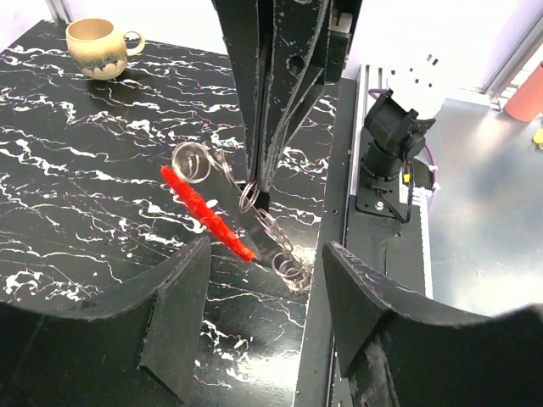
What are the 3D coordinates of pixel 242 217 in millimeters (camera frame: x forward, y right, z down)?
(208, -19, 7)

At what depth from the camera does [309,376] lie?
40.0 cm

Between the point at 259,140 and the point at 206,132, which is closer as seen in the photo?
the point at 259,140

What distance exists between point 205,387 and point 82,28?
0.66 m

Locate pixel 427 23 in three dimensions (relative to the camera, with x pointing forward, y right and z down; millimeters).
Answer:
(673, 318, -377)

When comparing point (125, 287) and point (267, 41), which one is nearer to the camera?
point (125, 287)

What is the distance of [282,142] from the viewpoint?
0.647 ft

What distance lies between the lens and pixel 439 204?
55.4 cm

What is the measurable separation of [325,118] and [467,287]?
1.256 feet

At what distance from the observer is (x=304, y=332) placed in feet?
1.41

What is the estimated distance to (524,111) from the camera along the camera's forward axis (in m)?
0.68

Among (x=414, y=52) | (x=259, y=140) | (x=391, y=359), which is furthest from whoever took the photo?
(x=414, y=52)

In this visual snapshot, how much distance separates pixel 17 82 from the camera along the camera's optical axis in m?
0.63

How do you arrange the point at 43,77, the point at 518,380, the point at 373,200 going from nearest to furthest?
the point at 518,380
the point at 373,200
the point at 43,77

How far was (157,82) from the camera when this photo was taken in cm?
66.6

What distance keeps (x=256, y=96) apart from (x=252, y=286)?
0.33 meters

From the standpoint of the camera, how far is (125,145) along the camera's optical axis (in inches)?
22.38

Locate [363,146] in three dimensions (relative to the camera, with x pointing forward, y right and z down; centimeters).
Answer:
(61.0, 16.8, -11.1)

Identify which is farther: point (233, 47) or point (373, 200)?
point (373, 200)

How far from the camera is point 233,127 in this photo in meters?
0.61

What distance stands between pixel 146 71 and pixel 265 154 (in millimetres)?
616

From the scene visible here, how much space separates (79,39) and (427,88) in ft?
1.90

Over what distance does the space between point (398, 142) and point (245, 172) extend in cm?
25.0
